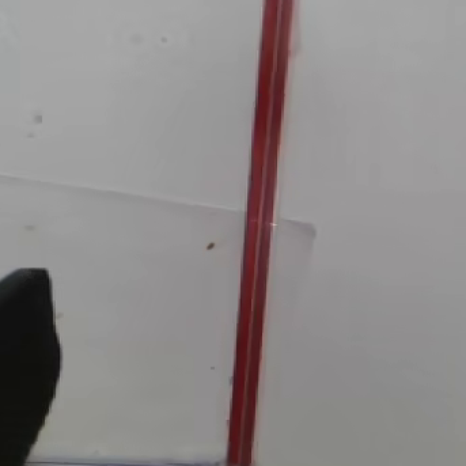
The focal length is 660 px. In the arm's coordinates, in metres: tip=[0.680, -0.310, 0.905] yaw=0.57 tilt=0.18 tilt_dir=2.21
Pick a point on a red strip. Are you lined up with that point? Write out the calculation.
Red strip: at (265, 201)
Going straight down, the gripper lands at: (285, 155)
Offset right in the picture ≈ -0.007 m
Offset up in the picture ≈ -0.019 m
Picture right, in the arm's axes = (cos(yaw), sin(yaw)) = (cos(0.57), sin(0.57)) = (0.842, 0.540)
Picture up, in the arm's axes = (-sin(yaw), cos(yaw)) = (-0.540, 0.842)
Move = offset right · picture right + offset up · picture up = -0.007 · (0.842, 0.540) + (-0.019) · (-0.540, 0.842) = (0.004, -0.020) m
Target = tip + move = (0.680, -0.310) + (0.004, -0.020) = (0.684, -0.330) m
Length of the move = √(0.004² + (-0.020)²) = 0.02040 m
Lined up (within 0.02 m)? 0.02040 ≥ 0.02, so no
